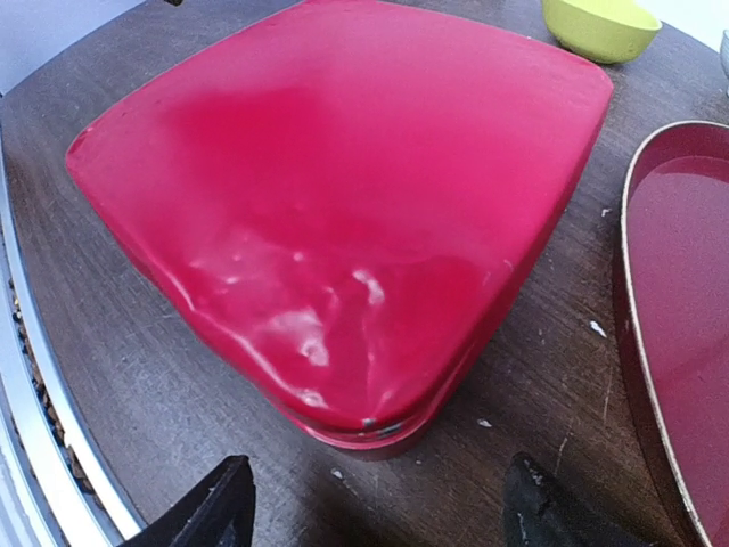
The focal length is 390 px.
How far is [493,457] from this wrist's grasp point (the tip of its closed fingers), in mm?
52

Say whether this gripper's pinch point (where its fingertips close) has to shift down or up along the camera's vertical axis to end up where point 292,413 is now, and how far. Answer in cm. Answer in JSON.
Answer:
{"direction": "up", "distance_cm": 2.6}

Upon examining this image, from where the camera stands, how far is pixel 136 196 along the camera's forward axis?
0.335 feet

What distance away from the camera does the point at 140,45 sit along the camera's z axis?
33.9 cm

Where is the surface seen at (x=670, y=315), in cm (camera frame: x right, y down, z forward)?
(13.8, 2.0, 14.0)

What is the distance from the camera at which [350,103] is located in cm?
11.7

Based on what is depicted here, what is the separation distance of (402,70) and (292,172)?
65 mm

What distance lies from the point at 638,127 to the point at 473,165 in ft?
0.69

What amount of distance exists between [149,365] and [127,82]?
29.4 cm

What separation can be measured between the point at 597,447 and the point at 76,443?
0.22 metres

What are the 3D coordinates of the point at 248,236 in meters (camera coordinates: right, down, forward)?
(-0.029, -0.008, 0.088)

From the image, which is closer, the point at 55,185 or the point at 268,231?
the point at 268,231

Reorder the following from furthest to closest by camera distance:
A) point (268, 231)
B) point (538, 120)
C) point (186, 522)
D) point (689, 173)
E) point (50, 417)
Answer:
point (689, 173) > point (50, 417) > point (538, 120) > point (268, 231) > point (186, 522)

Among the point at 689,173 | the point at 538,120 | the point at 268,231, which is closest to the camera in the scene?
the point at 268,231

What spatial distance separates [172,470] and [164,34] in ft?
1.45

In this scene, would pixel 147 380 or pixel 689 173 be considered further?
pixel 689 173

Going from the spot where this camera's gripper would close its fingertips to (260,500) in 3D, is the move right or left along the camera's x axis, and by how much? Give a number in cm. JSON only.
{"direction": "left", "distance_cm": 4.1}

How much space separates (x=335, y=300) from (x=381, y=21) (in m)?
0.15

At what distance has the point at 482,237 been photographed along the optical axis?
8.4cm

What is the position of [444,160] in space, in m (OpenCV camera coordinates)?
(0.020, -0.029, 0.099)

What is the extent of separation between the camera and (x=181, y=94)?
0.14 m

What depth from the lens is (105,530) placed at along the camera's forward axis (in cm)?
10.6

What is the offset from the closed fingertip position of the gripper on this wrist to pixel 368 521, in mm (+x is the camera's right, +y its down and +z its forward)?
(-2, 30, 21)

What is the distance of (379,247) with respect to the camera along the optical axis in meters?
0.08

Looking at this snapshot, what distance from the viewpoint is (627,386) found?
0.410 feet

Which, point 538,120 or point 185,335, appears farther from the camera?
point 185,335

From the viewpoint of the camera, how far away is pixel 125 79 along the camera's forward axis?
29.2 centimetres
